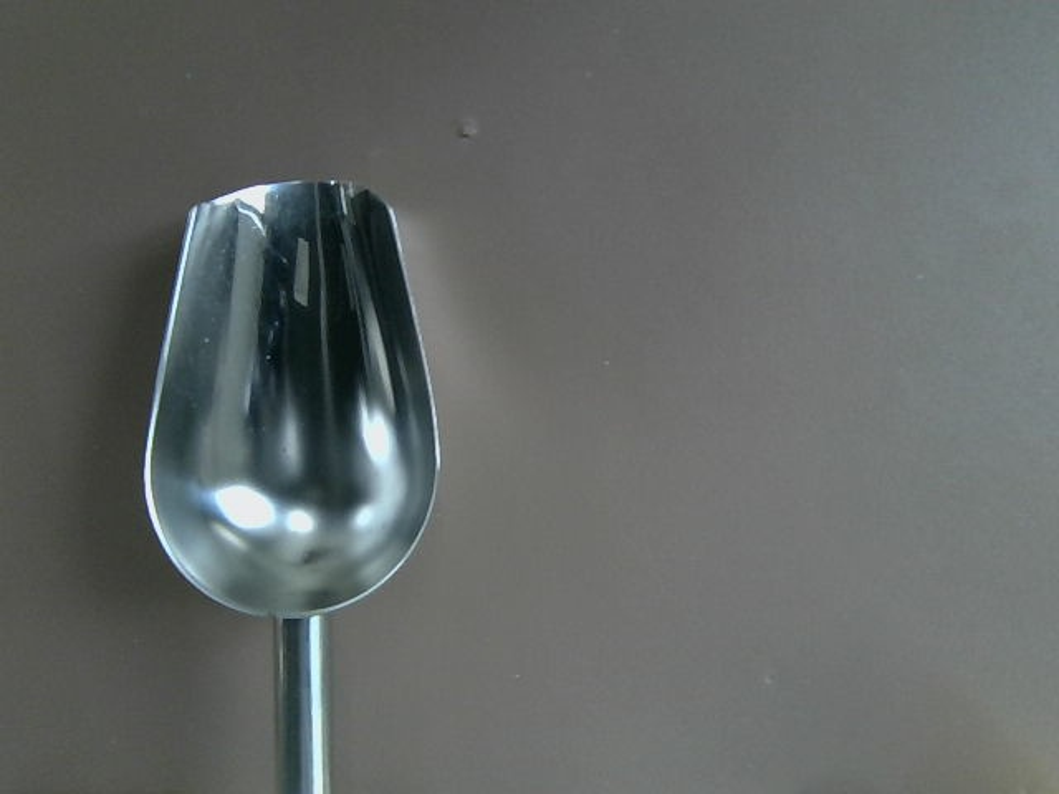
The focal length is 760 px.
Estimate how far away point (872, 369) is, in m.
0.288
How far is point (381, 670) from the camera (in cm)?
31.3
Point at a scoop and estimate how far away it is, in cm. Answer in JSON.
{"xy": [292, 467], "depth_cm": 28.3}
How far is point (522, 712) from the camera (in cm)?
31.2
